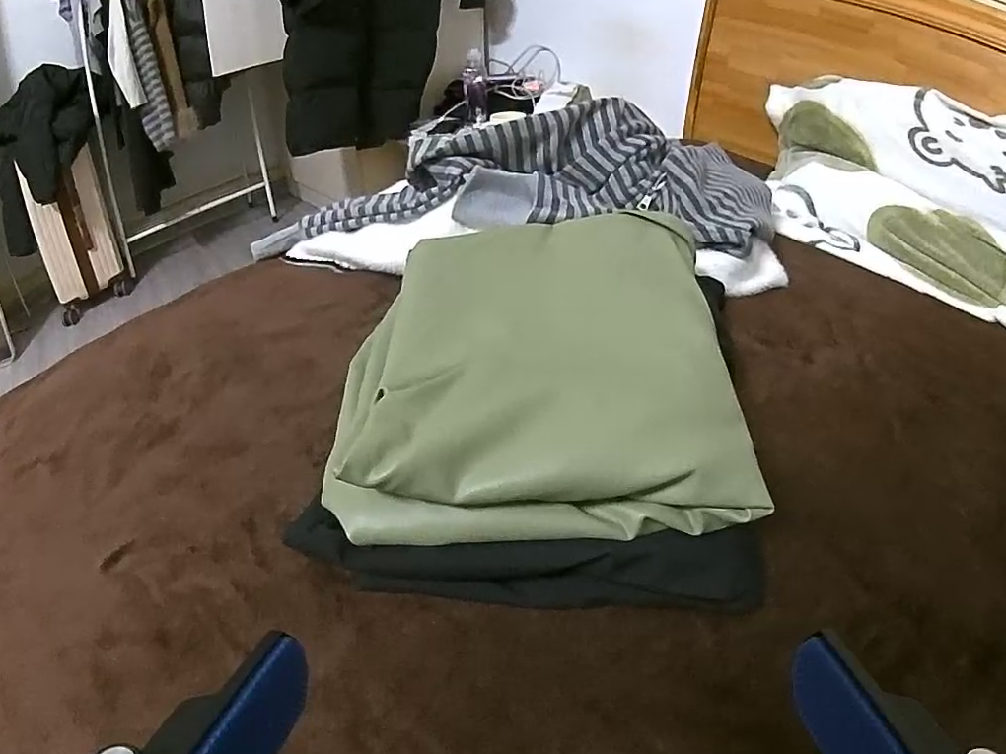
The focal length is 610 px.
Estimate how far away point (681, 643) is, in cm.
34.5
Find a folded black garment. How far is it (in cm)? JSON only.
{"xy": [569, 570], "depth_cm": 34.9}
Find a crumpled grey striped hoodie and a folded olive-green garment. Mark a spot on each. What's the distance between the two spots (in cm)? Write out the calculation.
Crumpled grey striped hoodie: at (589, 159), depth ~ 64.5 cm
Folded olive-green garment: at (549, 395), depth ~ 34.7 cm
Gap across the image ~ 32.1 cm
Depth gap = 64.5 - 34.7 = 29.8 cm
Straight-line distance = sqrt(gap across the image**2 + depth gap**2) = sqrt(32.1**2 + 29.8**2) = 43.8 cm
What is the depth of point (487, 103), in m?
1.385
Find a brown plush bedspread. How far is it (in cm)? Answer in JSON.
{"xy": [46, 565], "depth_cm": 36.6}
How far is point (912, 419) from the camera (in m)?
0.492
